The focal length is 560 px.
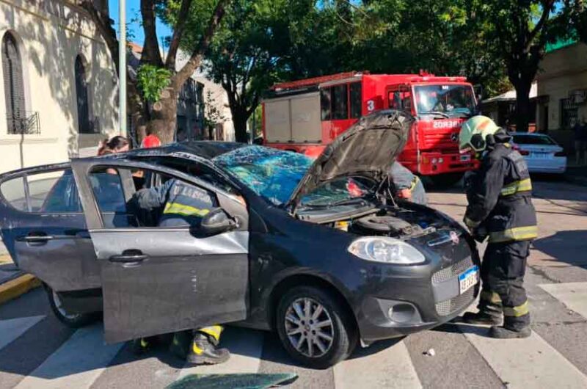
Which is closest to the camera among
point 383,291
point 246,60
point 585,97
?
point 383,291

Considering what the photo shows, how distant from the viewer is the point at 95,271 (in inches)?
168

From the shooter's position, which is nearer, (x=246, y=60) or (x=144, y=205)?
(x=144, y=205)

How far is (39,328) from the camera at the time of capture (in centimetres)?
512

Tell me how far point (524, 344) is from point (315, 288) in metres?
1.70

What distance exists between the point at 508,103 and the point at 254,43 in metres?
14.1

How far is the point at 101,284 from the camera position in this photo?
3.98 metres

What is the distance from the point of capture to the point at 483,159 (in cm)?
429

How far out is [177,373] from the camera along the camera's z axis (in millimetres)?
3984

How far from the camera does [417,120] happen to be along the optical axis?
42.2ft

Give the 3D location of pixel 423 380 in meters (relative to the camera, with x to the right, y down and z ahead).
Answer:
(0.86, 1.24, 3.70)

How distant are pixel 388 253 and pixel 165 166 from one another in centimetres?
178

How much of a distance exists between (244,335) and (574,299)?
3.07 m

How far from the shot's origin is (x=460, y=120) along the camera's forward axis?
1338 centimetres

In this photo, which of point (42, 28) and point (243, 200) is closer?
point (243, 200)

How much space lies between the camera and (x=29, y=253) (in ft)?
14.4

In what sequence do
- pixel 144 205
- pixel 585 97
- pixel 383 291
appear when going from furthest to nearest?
1. pixel 585 97
2. pixel 144 205
3. pixel 383 291

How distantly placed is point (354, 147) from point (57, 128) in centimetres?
1269

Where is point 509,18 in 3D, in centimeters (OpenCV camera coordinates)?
(703, -571, 1809)

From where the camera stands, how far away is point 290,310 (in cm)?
395

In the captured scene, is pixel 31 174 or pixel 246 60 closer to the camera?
pixel 31 174

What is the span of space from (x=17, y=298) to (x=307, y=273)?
158 inches

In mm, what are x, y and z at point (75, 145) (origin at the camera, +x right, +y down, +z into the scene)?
(-6215, -1389, 15844)
